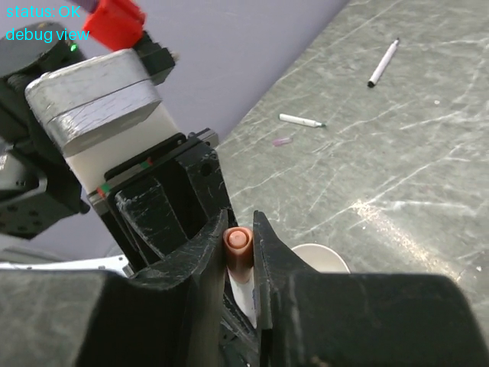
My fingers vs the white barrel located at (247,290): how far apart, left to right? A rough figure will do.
It comes to 4 millimeters to the right.
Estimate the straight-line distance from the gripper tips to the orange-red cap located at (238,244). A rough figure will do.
Roughly 32 millimeters.
